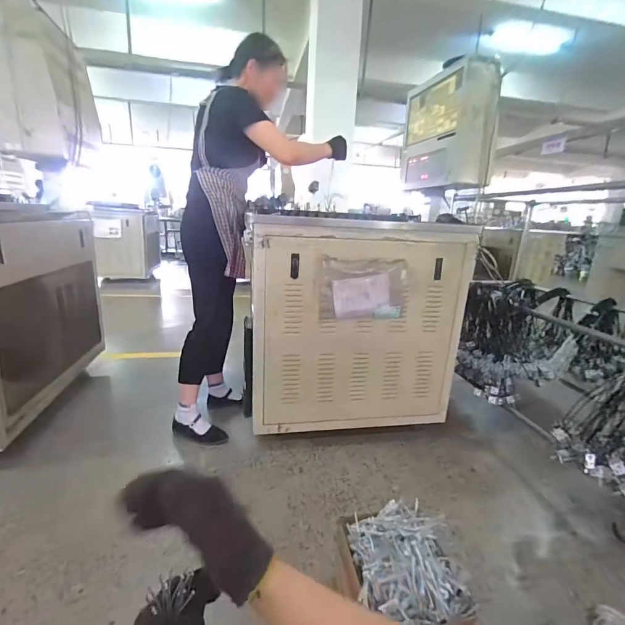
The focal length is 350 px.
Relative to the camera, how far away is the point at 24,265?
127.1cm

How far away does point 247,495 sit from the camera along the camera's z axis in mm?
1173

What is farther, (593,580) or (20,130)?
(20,130)

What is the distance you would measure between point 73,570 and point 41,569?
8.1cm

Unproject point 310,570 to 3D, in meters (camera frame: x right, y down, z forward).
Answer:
(-0.004, 0.690, 0.926)

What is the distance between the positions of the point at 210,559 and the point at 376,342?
3.391 feet

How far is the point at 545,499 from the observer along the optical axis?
120.2 centimetres

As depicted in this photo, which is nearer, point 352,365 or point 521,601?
point 521,601

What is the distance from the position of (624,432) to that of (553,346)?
2.654 ft

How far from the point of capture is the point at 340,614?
1.054ft

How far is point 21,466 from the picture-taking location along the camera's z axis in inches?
51.06

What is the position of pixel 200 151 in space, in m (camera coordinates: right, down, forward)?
(-0.409, -0.588, 1.264)

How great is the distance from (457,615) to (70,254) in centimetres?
188.2

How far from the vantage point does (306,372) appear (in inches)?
51.55

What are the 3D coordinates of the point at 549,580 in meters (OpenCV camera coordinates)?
(0.623, 0.706, 0.911)

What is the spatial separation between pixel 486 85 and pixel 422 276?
820 mm

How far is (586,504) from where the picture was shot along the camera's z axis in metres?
1.205

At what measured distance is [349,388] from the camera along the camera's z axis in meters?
1.345

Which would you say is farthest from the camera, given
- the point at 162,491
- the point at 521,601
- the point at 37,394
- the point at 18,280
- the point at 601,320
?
the point at 601,320

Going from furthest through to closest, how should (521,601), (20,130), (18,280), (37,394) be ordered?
(37,394) > (18,280) > (20,130) > (521,601)

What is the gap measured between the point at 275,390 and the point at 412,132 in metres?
1.409

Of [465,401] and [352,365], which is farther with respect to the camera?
[465,401]

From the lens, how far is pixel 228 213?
1.303 m
